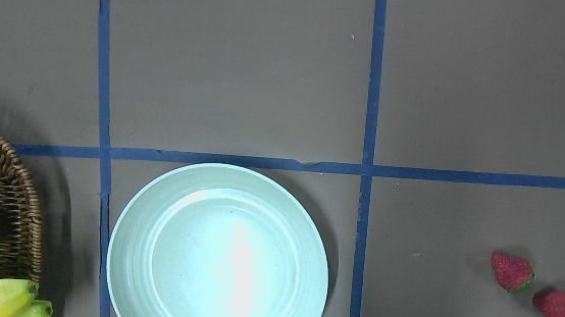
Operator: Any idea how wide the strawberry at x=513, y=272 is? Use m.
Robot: About 0.029 m.
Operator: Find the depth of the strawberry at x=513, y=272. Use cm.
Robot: About 40.6 cm.
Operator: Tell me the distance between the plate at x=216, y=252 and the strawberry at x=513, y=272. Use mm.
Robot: About 261 mm.
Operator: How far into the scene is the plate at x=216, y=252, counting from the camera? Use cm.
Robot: About 43.4 cm.
